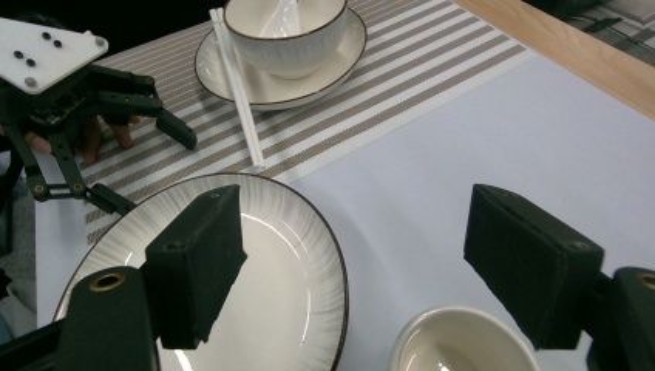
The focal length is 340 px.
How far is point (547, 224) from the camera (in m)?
0.074
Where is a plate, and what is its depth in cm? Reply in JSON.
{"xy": [278, 330], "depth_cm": 20.9}
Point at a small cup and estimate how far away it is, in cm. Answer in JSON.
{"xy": [453, 337], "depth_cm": 17.0}
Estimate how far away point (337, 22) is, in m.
0.289
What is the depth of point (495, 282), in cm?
8.8
